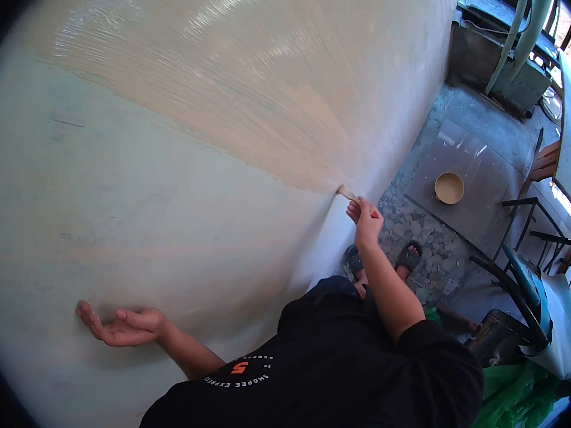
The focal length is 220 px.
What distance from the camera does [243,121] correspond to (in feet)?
0.766

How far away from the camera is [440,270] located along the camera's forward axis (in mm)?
1097

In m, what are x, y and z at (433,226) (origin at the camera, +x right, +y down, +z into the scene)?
(0.914, 0.083, 1.130)

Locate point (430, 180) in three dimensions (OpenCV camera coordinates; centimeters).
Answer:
(90.6, -20.6, 114.8)

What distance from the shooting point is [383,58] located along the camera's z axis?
1.203 feet

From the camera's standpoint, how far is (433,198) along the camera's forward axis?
1125 millimetres

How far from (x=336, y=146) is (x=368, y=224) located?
0.201 meters

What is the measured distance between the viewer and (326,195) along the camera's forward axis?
22.54 inches

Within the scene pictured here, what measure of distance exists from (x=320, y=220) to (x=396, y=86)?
18.53 inches

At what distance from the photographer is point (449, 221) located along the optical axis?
108.4 cm

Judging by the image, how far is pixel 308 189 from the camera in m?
0.464

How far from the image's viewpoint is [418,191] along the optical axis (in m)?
1.173

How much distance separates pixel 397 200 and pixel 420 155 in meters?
0.343

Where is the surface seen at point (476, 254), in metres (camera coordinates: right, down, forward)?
(1.190, 0.269, 0.966)

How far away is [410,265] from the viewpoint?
1.133 meters
